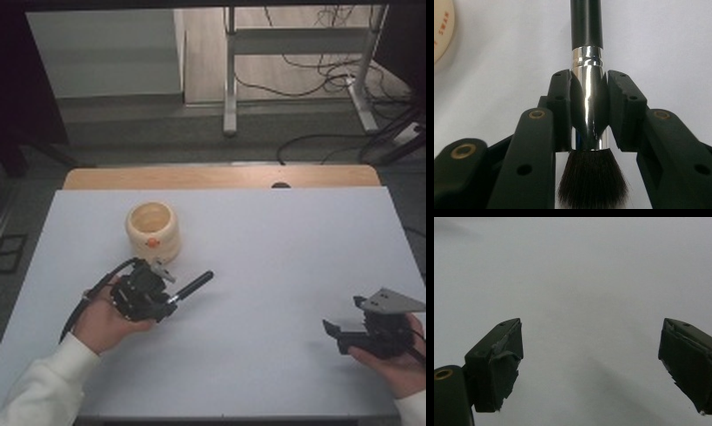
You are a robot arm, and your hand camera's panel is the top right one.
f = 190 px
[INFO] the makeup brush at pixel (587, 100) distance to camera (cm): 8.9
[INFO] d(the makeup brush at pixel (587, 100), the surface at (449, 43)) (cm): 13.3
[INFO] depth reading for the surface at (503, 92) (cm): 15.5
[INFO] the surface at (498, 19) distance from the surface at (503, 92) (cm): 6.4
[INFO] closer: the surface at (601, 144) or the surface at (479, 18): surface at (601, 144)
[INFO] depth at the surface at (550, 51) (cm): 15.8
